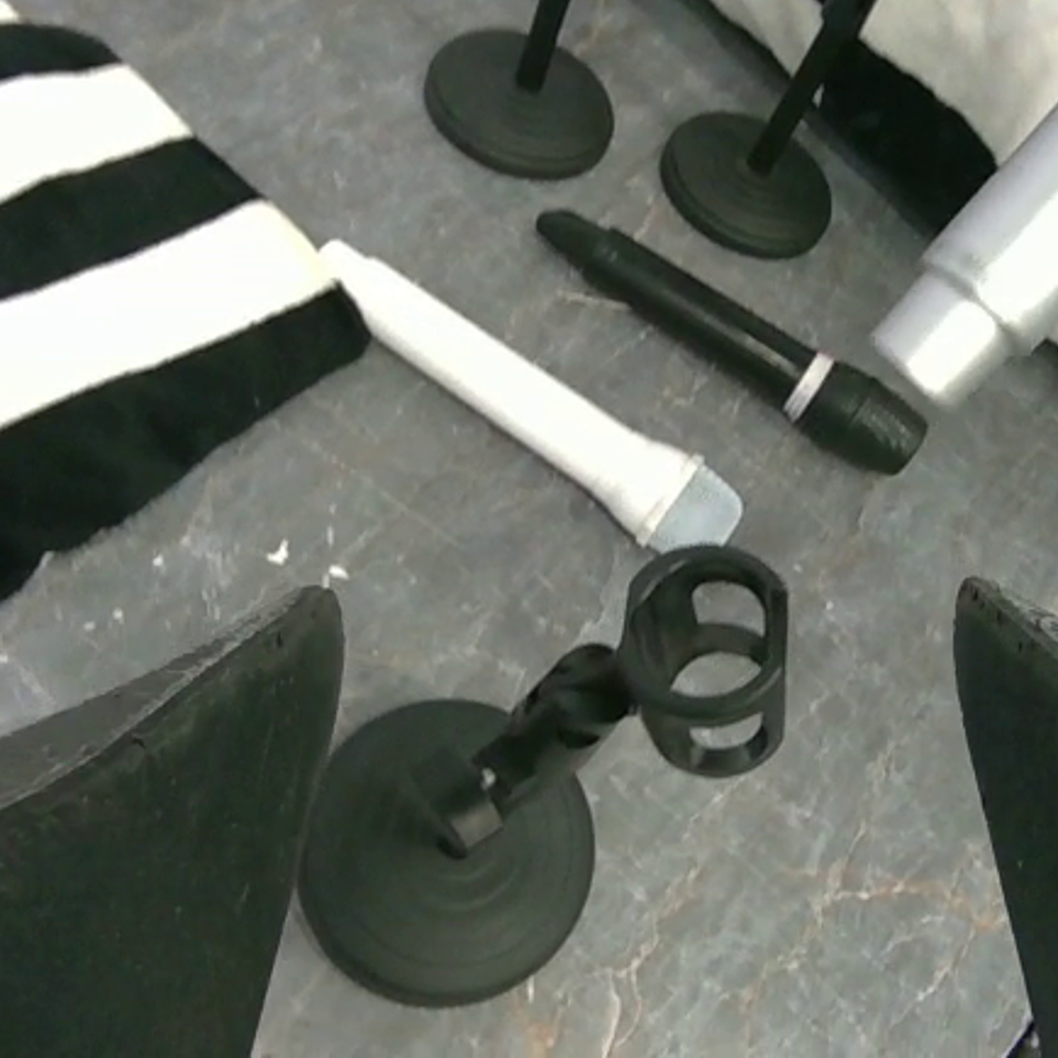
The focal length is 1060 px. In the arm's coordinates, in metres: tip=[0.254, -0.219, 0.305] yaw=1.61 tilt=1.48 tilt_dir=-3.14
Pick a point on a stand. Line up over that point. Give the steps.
Stand: pixel (408, 900)
Spot straight below the gripper: (396, 951)
Offset right in the picture ~ 0.002 m
Offset up in the picture ~ 0.017 m
Picture right, in the arm's axes = (cos(yaw), sin(yaw)) = (cos(1.61), sin(1.61)) = (-0.039, 0.999)
Picture up, in the arm's axes = (-sin(yaw), cos(yaw)) = (-0.999, -0.039)
Move = offset right * picture right + offset up * picture up = 0.002 * (-0.039, 0.999) + 0.017 * (-0.999, -0.039) = (-0.017, 0.001) m
Target = tip + move = (0.254, -0.219) + (-0.017, 0.001) = (0.237, -0.218) m
Distance to move = sqrt((-0.017)**2 + 0.001**2) = 0.017 m
Already lined up (within 0.02 m)? 0.017 < 0.02, so yes
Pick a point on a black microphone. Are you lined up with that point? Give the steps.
Black microphone: pixel (837, 405)
Spot straight below the gripper: (396, 951)
Offset right in the picture ~ 0.190 m
Offset up in the picture ~ 0.267 m
Picture right, in the arm's axes = (cos(yaw), sin(yaw)) = (cos(1.61), sin(1.61)) = (-0.039, 0.999)
Picture up, in the arm's axes = (-sin(yaw), cos(yaw)) = (-0.999, -0.039)
Move = offset right * picture right + offset up * picture up = 0.190 * (-0.039, 0.999) + 0.267 * (-0.999, -0.039) = (-0.274, 0.179) m
Target = tip + move = (0.254, -0.219) + (-0.274, 0.179) = (-0.020, -0.040) m
Distance to move = sqrt((-0.274)**2 + 0.179**2) = 0.327 m
Lined up (within 0.02 m)? 0.327 >= 0.02, so no
